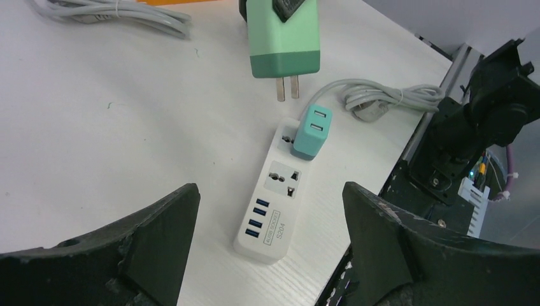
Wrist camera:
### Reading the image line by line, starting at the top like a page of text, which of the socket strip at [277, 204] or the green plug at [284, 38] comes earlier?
The green plug.

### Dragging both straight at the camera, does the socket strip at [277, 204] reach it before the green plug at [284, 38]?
No.

